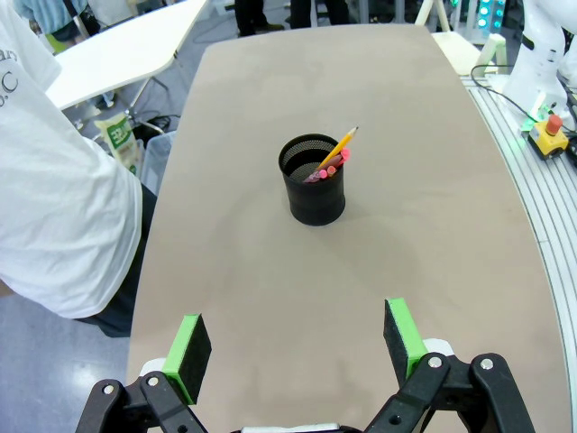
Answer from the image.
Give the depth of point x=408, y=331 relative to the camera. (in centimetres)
11.0
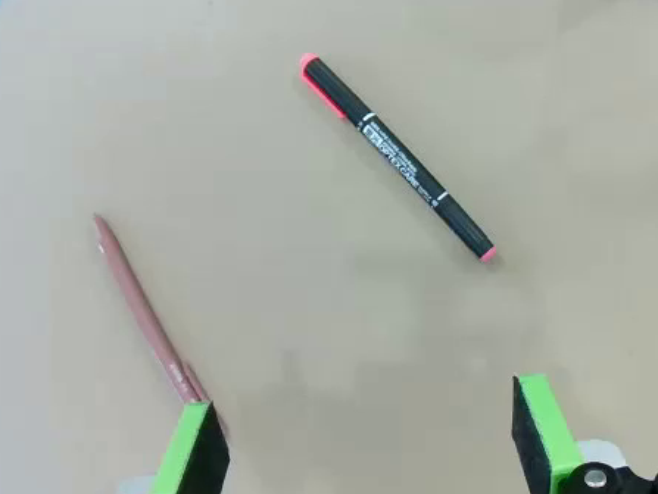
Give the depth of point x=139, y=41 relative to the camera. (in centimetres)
30.0
